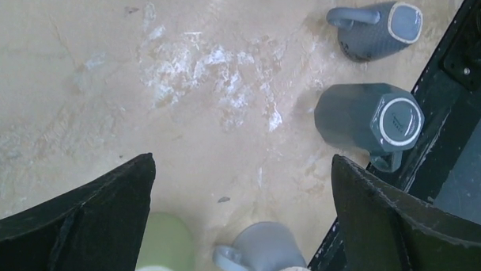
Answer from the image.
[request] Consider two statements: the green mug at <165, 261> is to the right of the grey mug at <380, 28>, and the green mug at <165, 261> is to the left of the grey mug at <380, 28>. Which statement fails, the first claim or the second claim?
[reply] the first claim
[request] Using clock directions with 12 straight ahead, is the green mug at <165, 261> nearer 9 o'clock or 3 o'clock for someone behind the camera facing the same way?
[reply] 9 o'clock
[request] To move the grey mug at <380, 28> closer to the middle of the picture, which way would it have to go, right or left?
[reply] left
